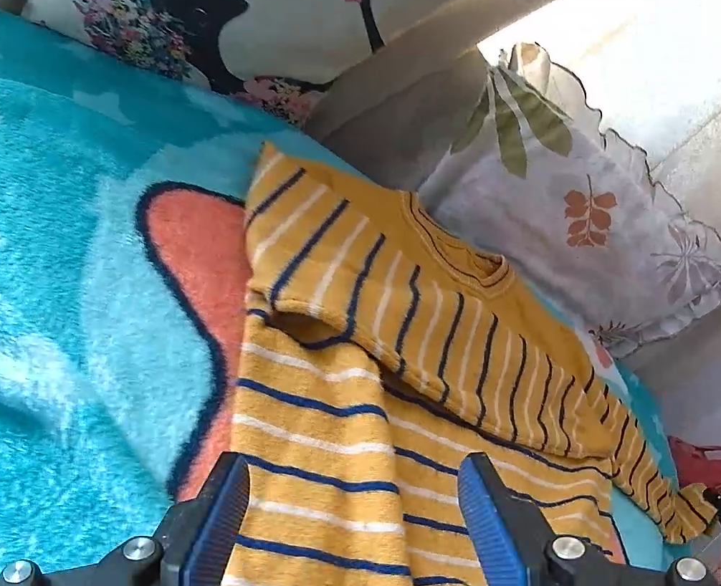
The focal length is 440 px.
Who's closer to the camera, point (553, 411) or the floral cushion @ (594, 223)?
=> point (553, 411)
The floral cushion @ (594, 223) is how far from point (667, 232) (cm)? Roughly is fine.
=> 12 cm
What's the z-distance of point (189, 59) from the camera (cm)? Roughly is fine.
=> 31 cm
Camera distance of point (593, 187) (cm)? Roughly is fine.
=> 40 cm
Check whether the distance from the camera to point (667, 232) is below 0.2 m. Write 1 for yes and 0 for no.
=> 0
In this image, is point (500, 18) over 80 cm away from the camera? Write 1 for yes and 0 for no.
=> 0
